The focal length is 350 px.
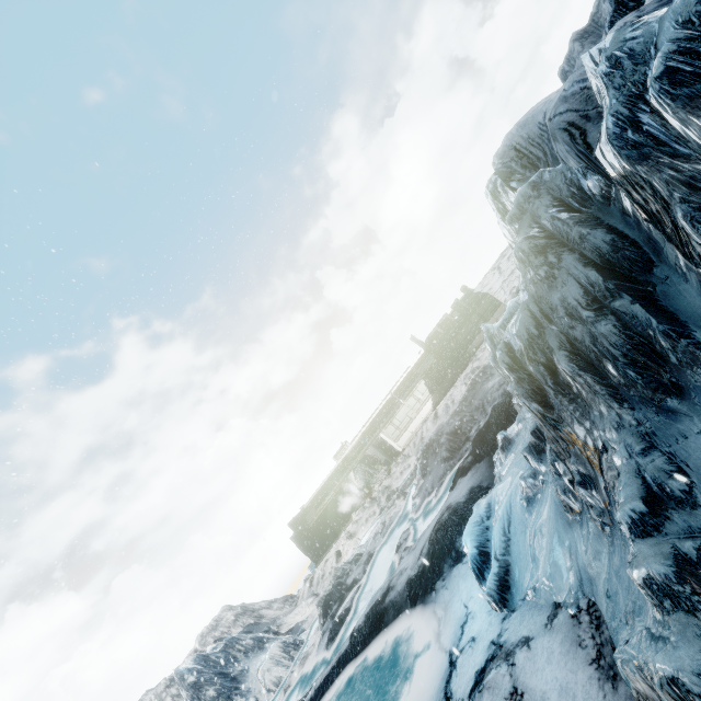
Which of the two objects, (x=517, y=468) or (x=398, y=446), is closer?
(x=517, y=468)

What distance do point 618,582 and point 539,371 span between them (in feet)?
8.75

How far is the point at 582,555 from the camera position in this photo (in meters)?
5.10

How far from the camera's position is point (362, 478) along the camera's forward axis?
1718 inches

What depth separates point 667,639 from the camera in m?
3.03

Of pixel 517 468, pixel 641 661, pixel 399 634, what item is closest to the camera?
pixel 641 661

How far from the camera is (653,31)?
9.20 ft

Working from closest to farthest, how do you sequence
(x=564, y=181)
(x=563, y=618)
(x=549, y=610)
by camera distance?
(x=564, y=181), (x=563, y=618), (x=549, y=610)

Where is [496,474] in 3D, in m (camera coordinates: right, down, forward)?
(4.16, 3.54, 9.98)

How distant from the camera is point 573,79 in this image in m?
4.21

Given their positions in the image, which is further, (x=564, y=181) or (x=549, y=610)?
(x=549, y=610)

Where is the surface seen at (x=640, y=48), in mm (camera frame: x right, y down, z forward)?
(2383, -2482, 2883)

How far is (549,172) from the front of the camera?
499cm

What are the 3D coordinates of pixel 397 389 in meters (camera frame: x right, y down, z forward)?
(5.16, 4.31, 38.84)

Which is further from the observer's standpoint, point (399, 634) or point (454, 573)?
point (399, 634)

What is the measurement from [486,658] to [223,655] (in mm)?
27276

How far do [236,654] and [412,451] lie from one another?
65.4 ft

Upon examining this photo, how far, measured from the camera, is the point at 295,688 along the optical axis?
663 inches

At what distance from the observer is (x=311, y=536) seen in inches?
1390

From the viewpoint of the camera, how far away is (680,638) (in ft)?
9.57

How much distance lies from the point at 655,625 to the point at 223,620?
117 ft

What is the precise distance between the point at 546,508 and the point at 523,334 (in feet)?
11.4

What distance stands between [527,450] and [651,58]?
591cm
